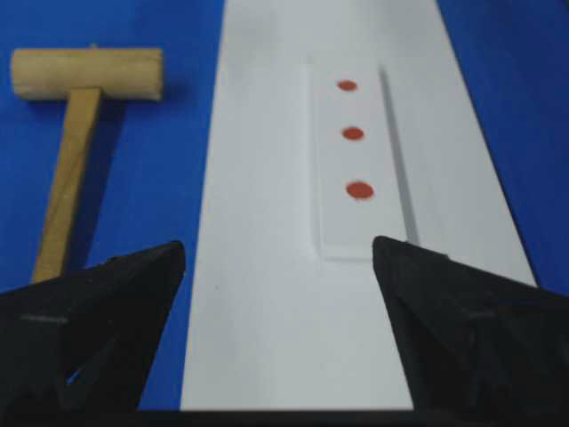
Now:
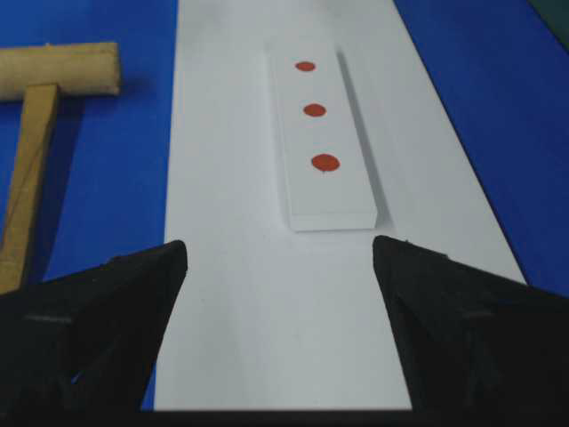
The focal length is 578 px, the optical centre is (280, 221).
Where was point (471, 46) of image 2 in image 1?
[517, 72]
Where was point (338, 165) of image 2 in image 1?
[372, 193]
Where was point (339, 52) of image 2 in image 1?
[382, 71]
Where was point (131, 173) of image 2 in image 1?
[167, 183]
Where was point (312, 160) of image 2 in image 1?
[347, 186]
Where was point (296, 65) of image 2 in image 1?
[338, 84]
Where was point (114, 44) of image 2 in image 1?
[159, 51]
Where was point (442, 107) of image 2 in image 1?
[481, 136]
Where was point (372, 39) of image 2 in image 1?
[416, 57]
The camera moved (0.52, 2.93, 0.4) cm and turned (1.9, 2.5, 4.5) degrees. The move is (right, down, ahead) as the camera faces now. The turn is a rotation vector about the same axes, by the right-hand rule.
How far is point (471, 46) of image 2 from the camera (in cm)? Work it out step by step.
Same point in image 1: (517, 72)
Lens distortion: small
With the camera's turn undone = (517, 72) rotated by (-1.9, -2.5, -4.5) degrees = (475, 78)
Disparity in y = 78 - 46 = 32 px
Pixels from centre = 78 - 221 = -143 px
Depth = (focal length * move down - pixels from centre * move ahead) / disparity = (578 * 2.93 - (-143) * 0.4) / 32 = (1693.54 - (-57.2)) / 32 = 1750.74 / 32 = 54.7 cm
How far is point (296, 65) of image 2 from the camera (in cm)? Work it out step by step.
Same point in image 1: (338, 84)
Lens distortion: small
With the camera's turn undone = (338, 84) rotated by (-1.9, -2.5, -4.5) degrees = (302, 101)
Disparity in y = 101 - 65 = 36 px
Pixels from centre = 101 - 221 = -120 px
Depth = (focal length * move down - pixels from centre * move ahead) / disparity = (578 * 2.93 - (-120) * 0.4) / 36 = (1693.54 - (-48)) / 36 = 1741.54 / 36 = 48.4 cm
